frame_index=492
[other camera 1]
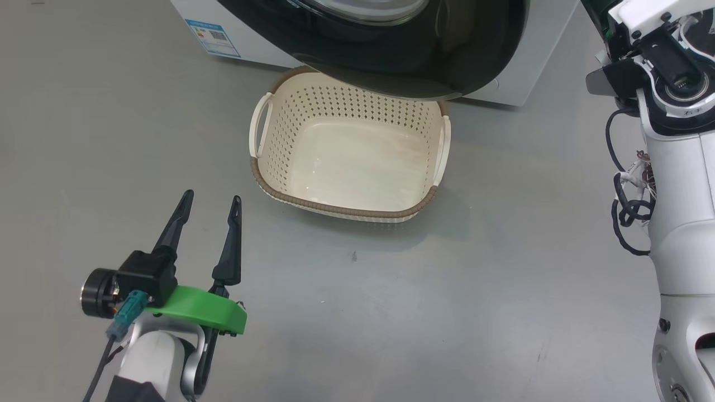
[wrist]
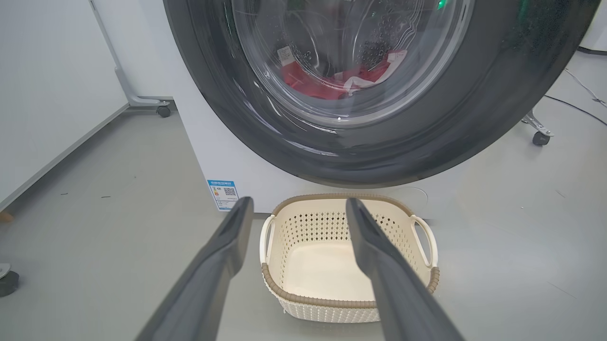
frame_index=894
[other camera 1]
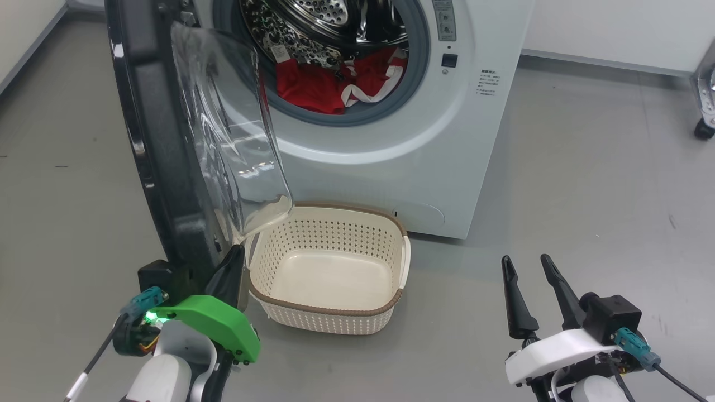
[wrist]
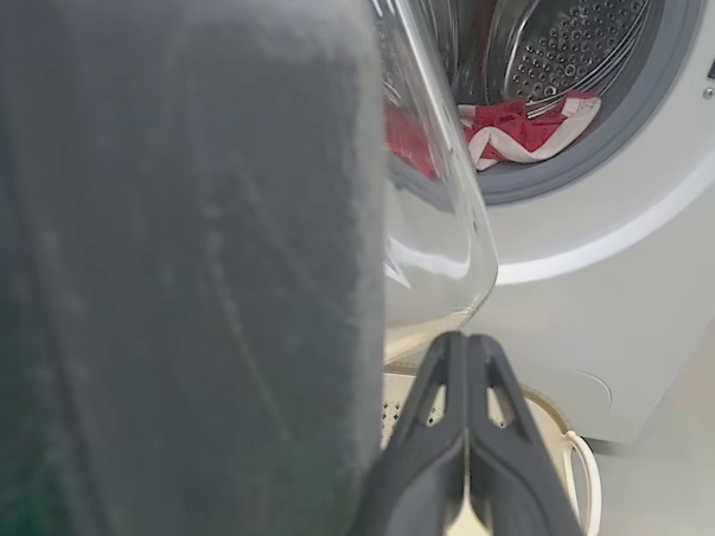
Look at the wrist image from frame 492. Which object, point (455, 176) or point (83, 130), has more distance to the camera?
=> point (83, 130)
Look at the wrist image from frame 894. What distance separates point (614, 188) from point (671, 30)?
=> approx. 12.7 cm
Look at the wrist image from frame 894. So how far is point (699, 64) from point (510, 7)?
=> approx. 34.3 cm
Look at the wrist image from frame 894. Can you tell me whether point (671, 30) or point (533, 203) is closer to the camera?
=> point (671, 30)
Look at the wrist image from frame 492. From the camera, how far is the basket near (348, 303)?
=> approx. 31.4 cm
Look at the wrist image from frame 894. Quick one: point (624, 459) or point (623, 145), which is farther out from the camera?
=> point (624, 459)
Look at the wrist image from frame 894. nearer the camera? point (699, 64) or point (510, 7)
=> point (699, 64)
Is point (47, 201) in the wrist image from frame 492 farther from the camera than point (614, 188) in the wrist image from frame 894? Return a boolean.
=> true
